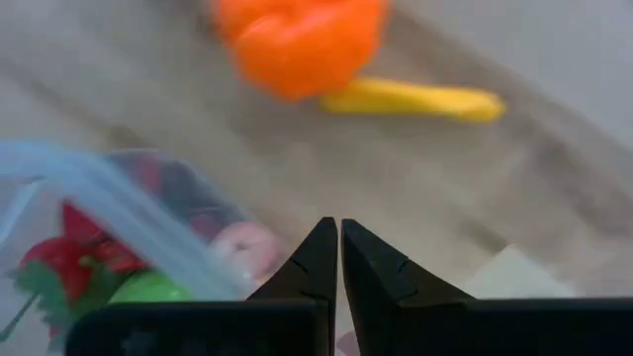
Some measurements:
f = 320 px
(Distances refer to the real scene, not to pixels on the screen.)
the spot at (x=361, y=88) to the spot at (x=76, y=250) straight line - 15.3 cm.
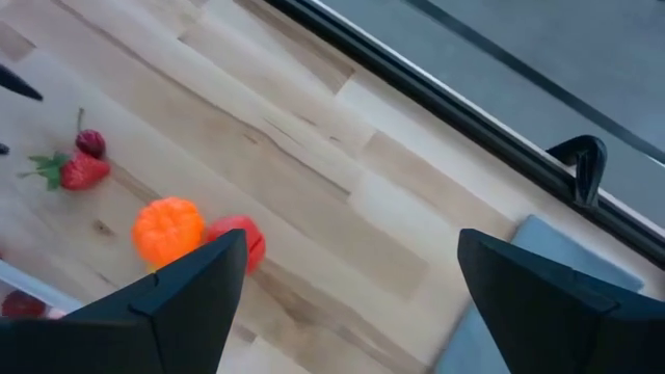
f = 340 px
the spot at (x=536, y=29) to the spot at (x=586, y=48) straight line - 26.2 cm.
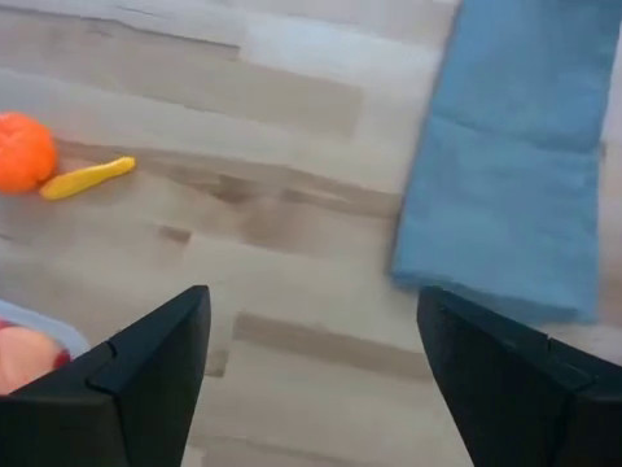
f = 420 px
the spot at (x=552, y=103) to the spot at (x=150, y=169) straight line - 28.8 cm.
